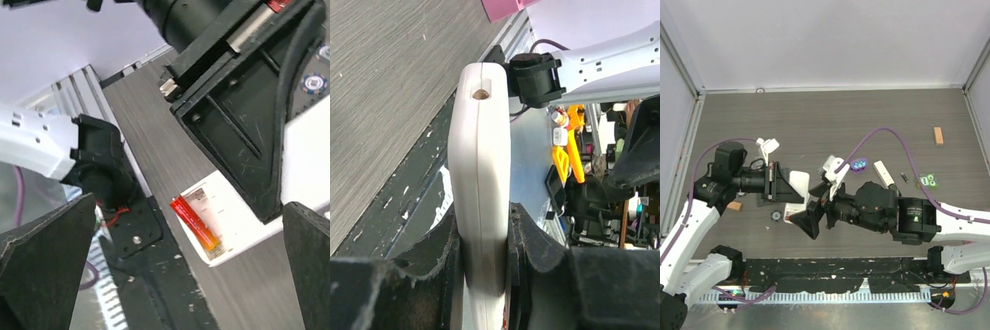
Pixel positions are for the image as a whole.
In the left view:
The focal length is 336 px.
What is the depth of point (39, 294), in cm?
9.7
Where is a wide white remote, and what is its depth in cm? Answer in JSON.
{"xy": [328, 149], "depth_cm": 19.1}
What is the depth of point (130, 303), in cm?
43.4
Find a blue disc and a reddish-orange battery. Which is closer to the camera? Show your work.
Blue disc: pixel (313, 83), depth ≈ 52.5 cm
Reddish-orange battery: pixel (197, 224), depth ≈ 22.1 cm
Comparison: 22.1 < 52.5
Answer: reddish-orange battery
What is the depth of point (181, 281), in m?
0.435
